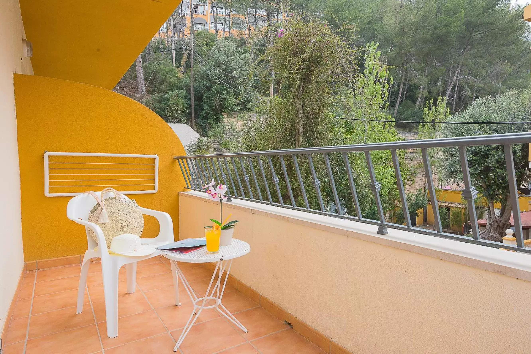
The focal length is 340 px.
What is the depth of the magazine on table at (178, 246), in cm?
206.4
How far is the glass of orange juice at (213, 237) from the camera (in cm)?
198.0
